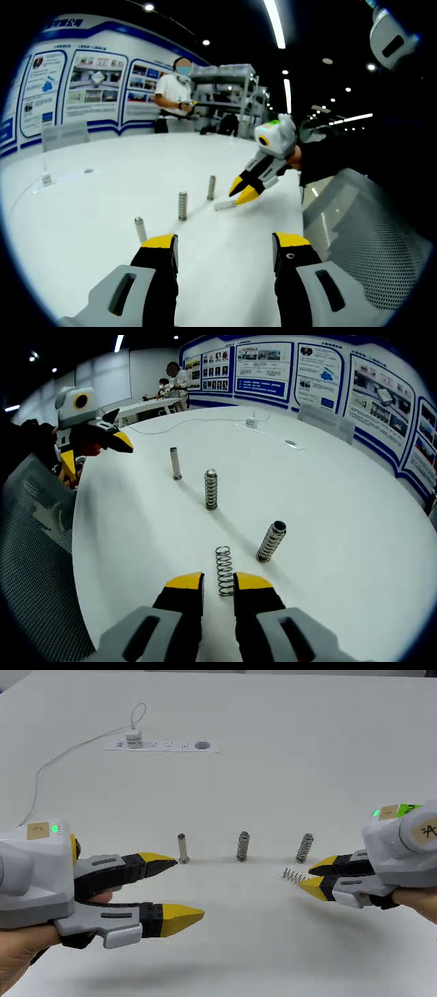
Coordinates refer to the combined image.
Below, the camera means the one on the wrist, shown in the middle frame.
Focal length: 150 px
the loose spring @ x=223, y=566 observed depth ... 14.7 cm.
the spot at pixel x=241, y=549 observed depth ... 16.2 cm.
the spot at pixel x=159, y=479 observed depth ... 26.2 cm.
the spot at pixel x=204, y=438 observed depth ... 42.1 cm.
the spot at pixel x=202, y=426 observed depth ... 52.3 cm.
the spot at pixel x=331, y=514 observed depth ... 20.4 cm.
